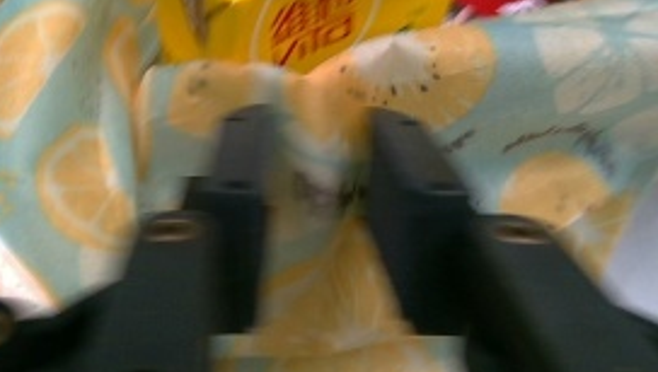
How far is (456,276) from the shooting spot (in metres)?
0.079

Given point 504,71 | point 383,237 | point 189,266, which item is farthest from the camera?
point 504,71

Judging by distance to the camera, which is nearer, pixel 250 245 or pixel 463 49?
pixel 250 245

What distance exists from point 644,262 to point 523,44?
13.3 cm

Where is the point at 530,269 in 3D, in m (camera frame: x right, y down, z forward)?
(0.025, 0.010, 0.068)

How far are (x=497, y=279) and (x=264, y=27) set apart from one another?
65 millimetres

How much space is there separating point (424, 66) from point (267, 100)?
1.30 inches

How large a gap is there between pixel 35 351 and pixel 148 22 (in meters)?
0.091

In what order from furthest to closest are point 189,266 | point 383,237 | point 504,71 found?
point 504,71 → point 383,237 → point 189,266

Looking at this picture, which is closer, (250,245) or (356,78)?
(250,245)

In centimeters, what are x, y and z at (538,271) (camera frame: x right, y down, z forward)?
(2.6, 1.0, 6.8)

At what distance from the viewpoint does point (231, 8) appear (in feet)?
0.313

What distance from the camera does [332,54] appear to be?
0.368 ft

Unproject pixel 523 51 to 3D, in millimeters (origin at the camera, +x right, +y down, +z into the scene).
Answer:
(42, -29, 115)

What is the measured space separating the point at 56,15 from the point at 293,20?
56mm

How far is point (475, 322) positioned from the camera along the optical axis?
0.235 ft

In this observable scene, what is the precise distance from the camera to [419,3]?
0.121 metres

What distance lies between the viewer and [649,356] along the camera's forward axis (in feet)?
0.181

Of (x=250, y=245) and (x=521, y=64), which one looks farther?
(x=521, y=64)

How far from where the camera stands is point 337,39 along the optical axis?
0.109 m

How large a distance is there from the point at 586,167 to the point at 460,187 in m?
0.080

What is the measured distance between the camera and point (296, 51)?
10.4cm

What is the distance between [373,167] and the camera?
96 millimetres
